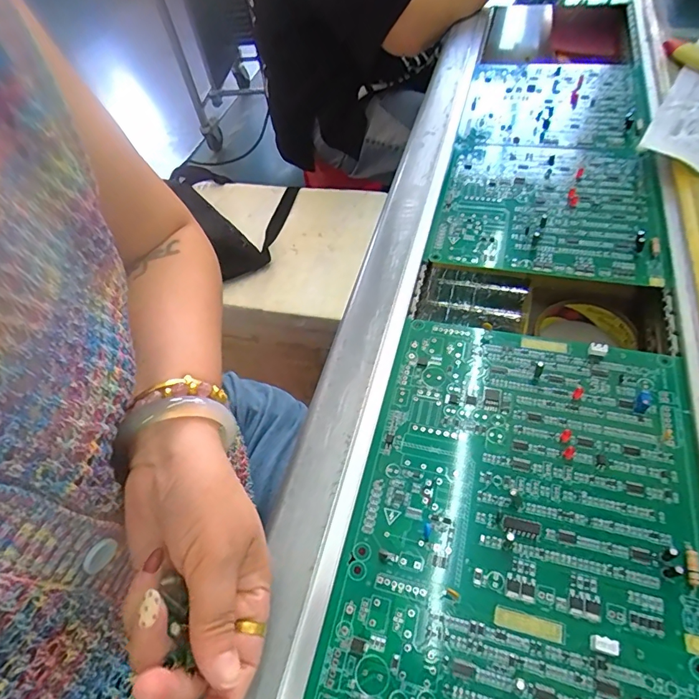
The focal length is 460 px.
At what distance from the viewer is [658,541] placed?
24.7cm

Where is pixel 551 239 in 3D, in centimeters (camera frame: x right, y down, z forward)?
(17.1, -9.3, 38.8)

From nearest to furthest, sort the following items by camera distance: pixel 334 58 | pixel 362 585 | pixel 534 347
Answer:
pixel 362 585, pixel 534 347, pixel 334 58

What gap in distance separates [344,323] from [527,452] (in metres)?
0.155

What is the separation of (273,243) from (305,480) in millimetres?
534

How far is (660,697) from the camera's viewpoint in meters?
0.212

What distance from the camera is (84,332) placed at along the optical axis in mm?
206

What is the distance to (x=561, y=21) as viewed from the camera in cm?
88.6

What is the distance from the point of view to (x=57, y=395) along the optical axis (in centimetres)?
19.0

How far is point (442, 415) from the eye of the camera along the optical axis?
30.7 centimetres

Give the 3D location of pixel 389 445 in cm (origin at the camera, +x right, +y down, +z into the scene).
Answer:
(2.6, 6.3, 29.9)

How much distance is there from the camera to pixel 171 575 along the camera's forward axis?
0.708 ft

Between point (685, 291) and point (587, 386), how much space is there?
0.359ft

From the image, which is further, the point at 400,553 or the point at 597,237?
the point at 597,237

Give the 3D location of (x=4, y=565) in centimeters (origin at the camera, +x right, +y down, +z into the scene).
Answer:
(-13.6, 8.5, 18.0)

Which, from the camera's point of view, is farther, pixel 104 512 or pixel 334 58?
pixel 334 58

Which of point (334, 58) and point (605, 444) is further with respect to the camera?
point (334, 58)

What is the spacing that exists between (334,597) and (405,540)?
0.050 m

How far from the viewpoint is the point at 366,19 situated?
0.730 metres

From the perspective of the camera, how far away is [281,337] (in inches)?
28.32

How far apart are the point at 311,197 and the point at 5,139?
0.658 meters

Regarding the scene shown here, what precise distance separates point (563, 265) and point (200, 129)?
1.901 metres

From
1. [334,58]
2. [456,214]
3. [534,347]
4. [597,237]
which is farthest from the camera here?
[334,58]
